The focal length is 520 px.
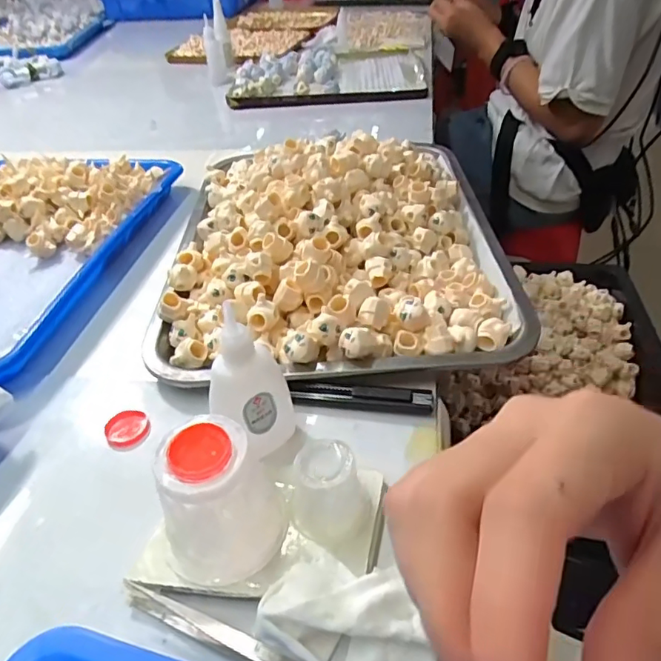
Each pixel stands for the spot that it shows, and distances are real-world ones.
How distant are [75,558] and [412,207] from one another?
0.33 meters

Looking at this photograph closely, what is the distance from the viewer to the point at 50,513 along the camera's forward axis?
10.71 inches

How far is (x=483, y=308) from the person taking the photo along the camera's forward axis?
354 mm

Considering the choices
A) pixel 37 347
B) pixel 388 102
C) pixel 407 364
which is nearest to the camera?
pixel 407 364

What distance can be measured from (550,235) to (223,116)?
2.363ft

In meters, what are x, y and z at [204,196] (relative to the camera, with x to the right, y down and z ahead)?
(-0.119, -0.127, 0.489)

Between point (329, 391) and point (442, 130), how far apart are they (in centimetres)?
81.2

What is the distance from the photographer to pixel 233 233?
386 mm

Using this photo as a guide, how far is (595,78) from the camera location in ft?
2.46

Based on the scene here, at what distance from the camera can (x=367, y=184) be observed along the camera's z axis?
43.5 cm

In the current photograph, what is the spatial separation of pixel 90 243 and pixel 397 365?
11.47 inches

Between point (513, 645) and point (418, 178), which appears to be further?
point (418, 178)

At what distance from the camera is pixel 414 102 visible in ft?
2.42

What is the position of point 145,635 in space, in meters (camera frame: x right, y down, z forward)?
(-0.081, 0.133, 0.225)

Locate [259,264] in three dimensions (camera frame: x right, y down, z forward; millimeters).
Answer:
(-49, -46, 355)

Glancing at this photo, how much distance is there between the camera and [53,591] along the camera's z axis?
0.788 ft

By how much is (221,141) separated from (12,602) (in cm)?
74.6

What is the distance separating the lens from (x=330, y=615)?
0.681 feet

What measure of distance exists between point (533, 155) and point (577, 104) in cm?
12.7

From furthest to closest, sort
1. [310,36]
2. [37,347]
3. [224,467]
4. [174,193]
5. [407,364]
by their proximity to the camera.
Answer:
[310,36] > [174,193] > [37,347] > [407,364] > [224,467]

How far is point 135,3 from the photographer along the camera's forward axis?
47.67 inches

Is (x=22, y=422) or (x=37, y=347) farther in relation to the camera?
(x=37, y=347)

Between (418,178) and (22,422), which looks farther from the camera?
(418,178)
